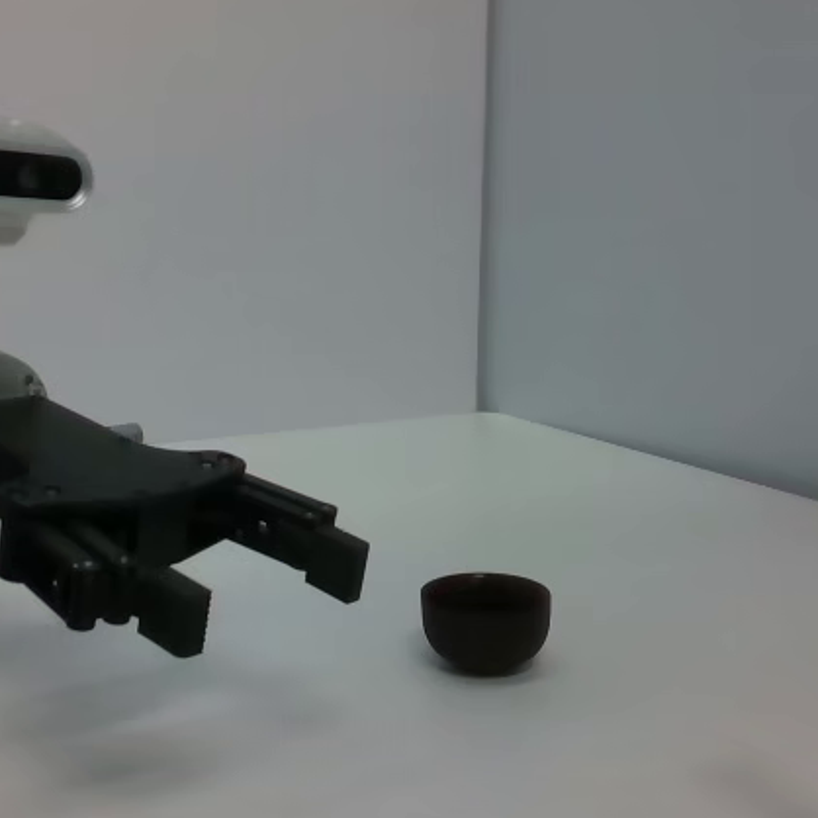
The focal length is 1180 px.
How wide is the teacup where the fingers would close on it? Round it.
0.05 m
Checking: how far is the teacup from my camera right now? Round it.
0.45 m
